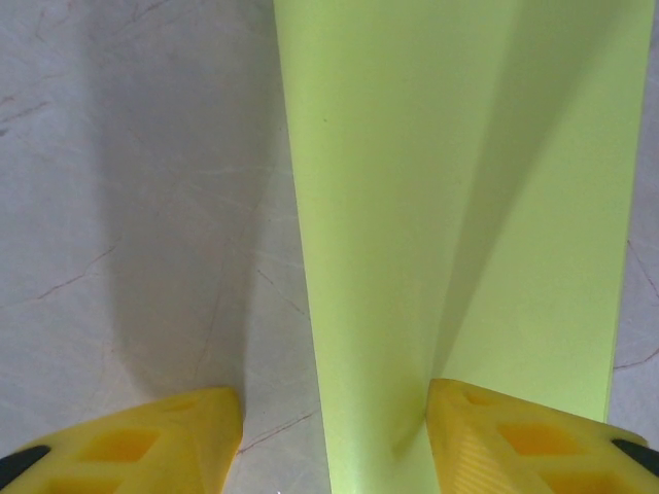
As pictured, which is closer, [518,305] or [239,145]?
[239,145]

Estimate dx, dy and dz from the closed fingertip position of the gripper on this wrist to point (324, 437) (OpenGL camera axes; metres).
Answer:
(0.000, -0.012, -0.007)

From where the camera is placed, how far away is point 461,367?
10.2cm

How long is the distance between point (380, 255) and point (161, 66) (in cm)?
5.6

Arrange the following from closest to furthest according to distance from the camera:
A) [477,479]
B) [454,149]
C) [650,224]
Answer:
1. [477,479]
2. [454,149]
3. [650,224]

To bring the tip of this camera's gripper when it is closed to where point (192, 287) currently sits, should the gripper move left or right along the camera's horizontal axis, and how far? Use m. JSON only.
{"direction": "left", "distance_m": 0.027}

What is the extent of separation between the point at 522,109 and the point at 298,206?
0.178 ft

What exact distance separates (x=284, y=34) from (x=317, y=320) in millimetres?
58

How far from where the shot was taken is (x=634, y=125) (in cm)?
9.7

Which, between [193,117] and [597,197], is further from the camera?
[597,197]

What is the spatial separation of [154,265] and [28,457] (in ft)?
0.117

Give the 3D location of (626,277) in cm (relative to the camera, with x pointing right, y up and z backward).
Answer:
(8.4, -0.8, -11.0)

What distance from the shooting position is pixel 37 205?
2.77 inches

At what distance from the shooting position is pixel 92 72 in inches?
2.64

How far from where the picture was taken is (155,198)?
0.246ft

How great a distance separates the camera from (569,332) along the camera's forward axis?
11.0cm

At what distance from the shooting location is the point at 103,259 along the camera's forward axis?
76 mm

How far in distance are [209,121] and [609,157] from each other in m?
0.094

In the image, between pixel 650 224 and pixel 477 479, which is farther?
pixel 650 224

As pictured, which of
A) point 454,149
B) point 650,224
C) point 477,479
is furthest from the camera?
point 650,224

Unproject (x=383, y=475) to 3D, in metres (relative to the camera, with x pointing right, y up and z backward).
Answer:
(0.016, -0.059, -0.104)

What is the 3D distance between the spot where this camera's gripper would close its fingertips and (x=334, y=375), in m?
0.006

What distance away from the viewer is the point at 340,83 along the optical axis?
7.7 centimetres

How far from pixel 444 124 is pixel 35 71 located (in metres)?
0.075

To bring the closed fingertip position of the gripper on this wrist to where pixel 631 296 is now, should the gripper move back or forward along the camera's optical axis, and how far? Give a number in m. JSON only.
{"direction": "forward", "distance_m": 0.020}

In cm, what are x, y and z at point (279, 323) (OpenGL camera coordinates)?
(-1.0, -1.6, -8.8)

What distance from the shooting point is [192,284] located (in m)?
0.081
